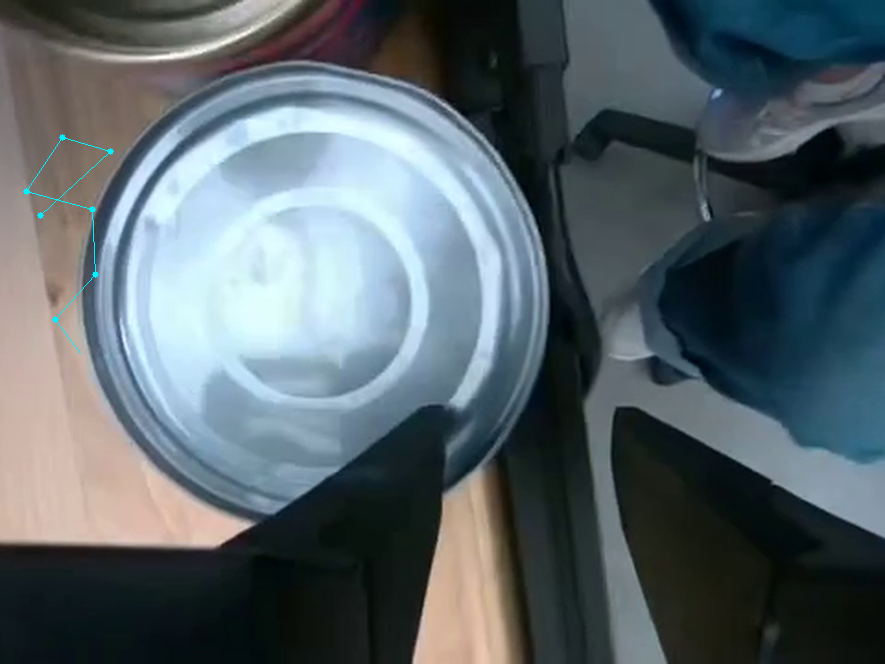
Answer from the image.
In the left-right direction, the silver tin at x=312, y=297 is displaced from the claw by thirty-nine millimetres to the left.
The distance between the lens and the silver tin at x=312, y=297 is one hundred fourteen millimetres.
